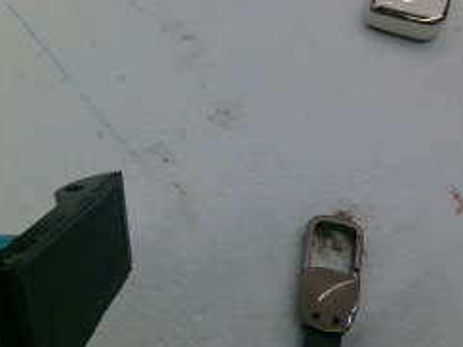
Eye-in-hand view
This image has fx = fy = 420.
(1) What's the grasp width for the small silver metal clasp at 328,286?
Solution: ~19 millimetres
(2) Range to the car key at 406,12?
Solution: ~211 millimetres
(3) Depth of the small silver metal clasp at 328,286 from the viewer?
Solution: ~139 millimetres
